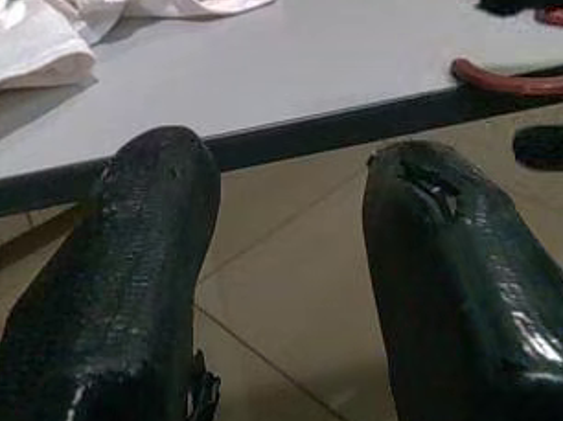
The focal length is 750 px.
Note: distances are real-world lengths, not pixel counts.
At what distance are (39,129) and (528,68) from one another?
0.628ft

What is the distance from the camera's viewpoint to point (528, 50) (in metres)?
0.29

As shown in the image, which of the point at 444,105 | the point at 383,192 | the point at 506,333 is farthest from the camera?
the point at 444,105

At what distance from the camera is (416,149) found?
90 mm

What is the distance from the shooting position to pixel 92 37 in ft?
1.17

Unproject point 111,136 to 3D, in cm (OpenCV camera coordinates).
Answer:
(-6.6, -2.8, 28.4)

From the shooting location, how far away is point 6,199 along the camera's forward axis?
0.28 meters

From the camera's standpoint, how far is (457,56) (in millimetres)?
299

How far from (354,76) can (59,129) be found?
0.12 metres

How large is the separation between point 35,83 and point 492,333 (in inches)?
11.26

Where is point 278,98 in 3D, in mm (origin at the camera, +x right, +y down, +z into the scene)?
(-1, -44, 294)

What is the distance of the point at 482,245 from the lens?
71 millimetres

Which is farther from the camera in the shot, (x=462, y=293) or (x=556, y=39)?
(x=556, y=39)

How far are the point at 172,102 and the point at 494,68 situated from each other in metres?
0.13

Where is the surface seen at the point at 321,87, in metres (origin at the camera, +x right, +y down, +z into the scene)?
(0.016, -0.049, 0.296)

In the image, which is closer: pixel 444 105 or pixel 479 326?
pixel 479 326

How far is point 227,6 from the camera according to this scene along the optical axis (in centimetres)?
37.4

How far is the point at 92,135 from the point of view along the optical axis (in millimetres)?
288

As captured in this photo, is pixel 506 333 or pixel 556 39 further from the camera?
pixel 556 39

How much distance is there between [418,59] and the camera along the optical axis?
0.30m

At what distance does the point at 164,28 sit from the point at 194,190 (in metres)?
0.30

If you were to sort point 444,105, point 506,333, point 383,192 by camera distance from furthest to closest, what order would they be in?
1. point 444,105
2. point 383,192
3. point 506,333
